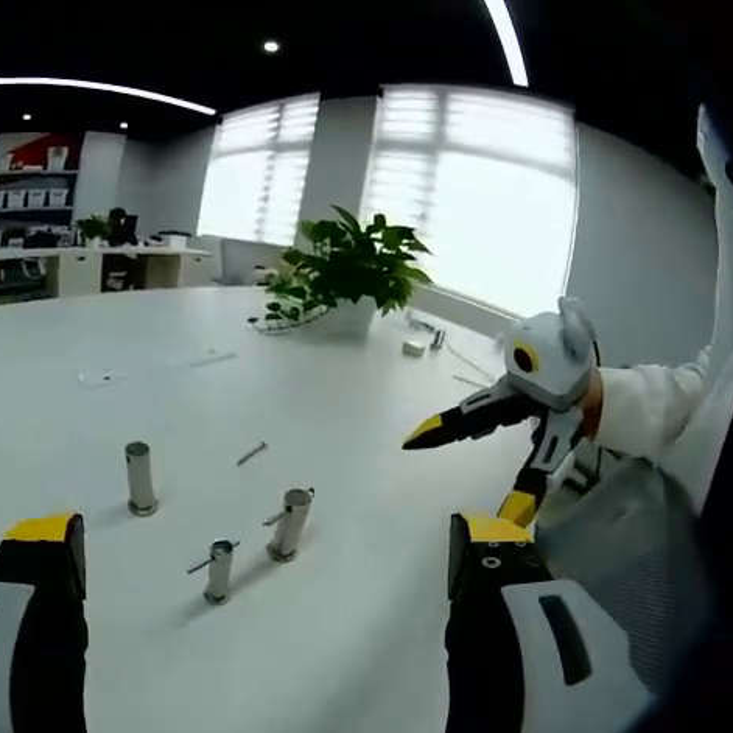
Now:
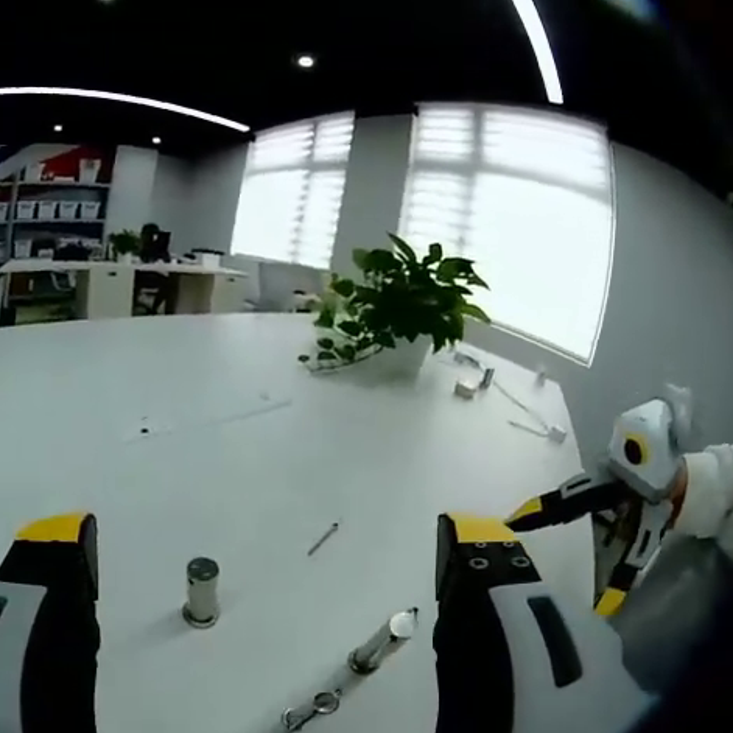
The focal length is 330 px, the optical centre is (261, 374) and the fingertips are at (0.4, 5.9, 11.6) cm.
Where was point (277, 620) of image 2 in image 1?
[207, 511]
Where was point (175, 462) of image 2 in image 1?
[127, 401]
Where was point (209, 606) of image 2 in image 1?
[147, 493]
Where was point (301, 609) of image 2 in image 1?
[227, 504]
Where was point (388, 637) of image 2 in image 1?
[285, 510]
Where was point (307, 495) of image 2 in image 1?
[241, 422]
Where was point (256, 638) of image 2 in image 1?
[187, 525]
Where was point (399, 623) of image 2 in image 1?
[294, 496]
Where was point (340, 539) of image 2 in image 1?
[267, 454]
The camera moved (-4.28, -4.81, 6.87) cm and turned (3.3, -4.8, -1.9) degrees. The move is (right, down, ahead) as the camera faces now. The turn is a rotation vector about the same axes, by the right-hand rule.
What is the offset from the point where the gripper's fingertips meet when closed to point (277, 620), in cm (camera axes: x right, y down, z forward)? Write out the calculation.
Match in image 1: (207, 511)
Lens distortion: too large to triangulate
Depth by eye ≈ 19.4 cm
Right of the camera ≈ 1.2 cm
Down from the camera ≈ 18.3 cm
Offset = (right, down, depth) − fingertips = (1.2, 18.3, 19.4) − (0.4, 5.9, 11.6) = (0.8, 12.4, 7.8) cm
If I closed now, would that point be between the fingertips? no
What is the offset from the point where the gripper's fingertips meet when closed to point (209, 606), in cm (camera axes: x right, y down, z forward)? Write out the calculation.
Match in image 1: (147, 493)
Lens distortion: too large to triangulate
Depth by eye ≈ 17.7 cm
Right of the camera ≈ -3.4 cm
Down from the camera ≈ 15.4 cm
Offset = (right, down, depth) − fingertips = (-3.4, 15.4, 17.7) − (0.4, 5.9, 11.6) = (-3.8, 9.5, 6.1) cm
If I closed now, would that point be between the fingertips? no
